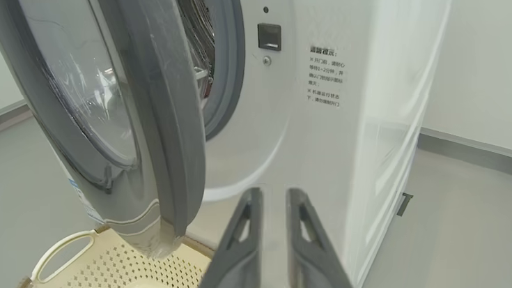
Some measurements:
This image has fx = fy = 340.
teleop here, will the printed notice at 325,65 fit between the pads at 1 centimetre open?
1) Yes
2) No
2) No
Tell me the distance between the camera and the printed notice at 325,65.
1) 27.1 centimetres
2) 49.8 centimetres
1) 27.1 centimetres
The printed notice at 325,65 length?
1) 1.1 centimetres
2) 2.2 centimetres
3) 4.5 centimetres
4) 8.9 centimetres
3) 4.5 centimetres
